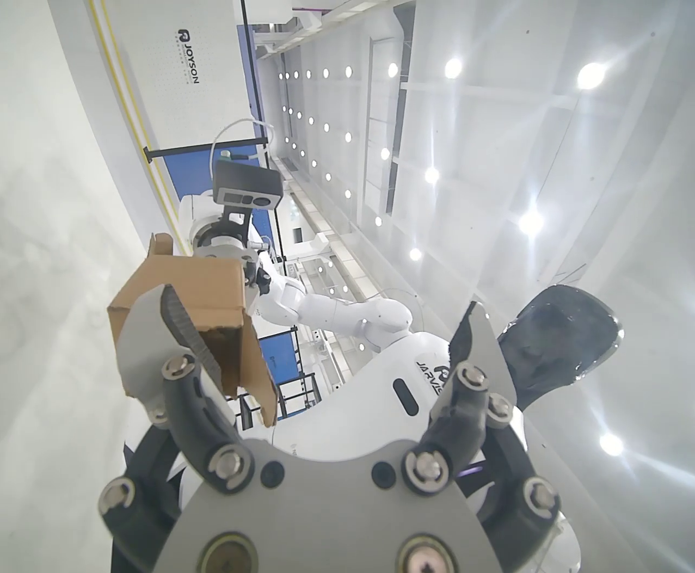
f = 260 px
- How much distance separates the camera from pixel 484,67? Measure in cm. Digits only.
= 351.2
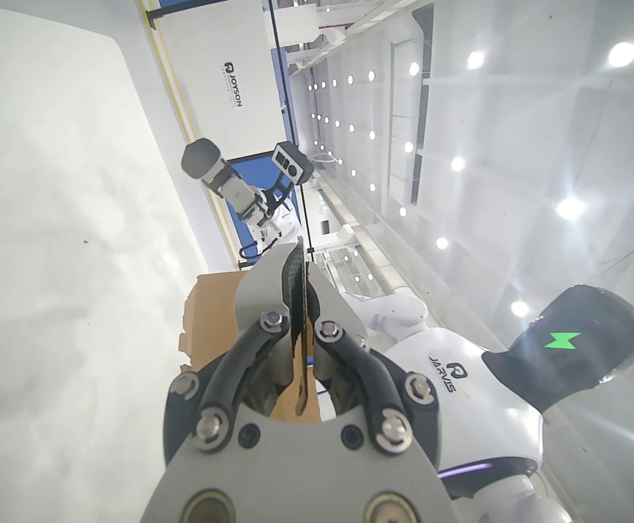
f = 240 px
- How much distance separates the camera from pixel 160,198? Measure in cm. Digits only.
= 50.9
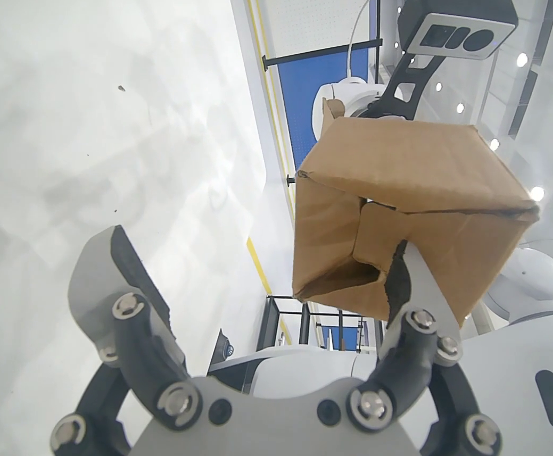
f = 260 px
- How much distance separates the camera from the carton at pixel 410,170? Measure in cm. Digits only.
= 10.6
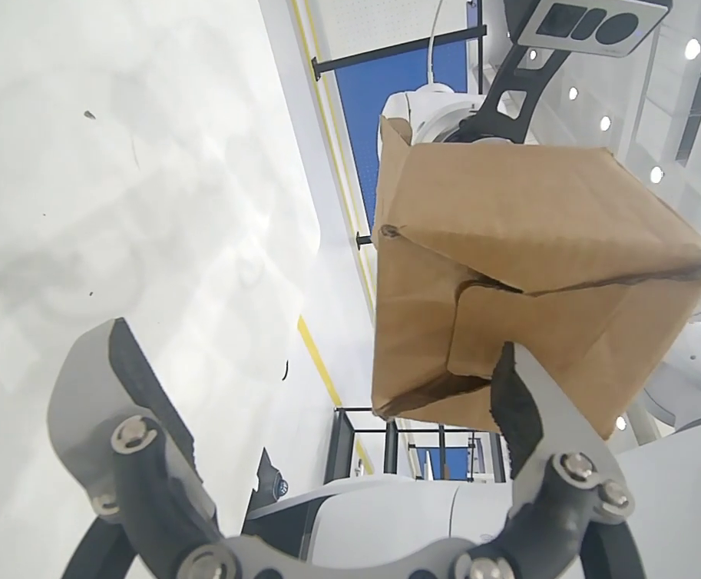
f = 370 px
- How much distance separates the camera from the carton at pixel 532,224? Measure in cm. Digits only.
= 10.8
